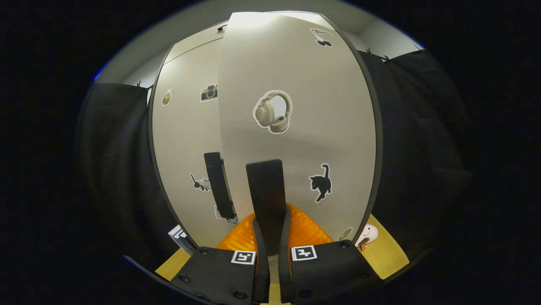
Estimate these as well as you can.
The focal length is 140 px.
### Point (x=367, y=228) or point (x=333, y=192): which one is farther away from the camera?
point (x=367, y=228)

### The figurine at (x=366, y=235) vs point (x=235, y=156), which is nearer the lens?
point (x=235, y=156)

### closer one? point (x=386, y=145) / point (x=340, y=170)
point (x=340, y=170)

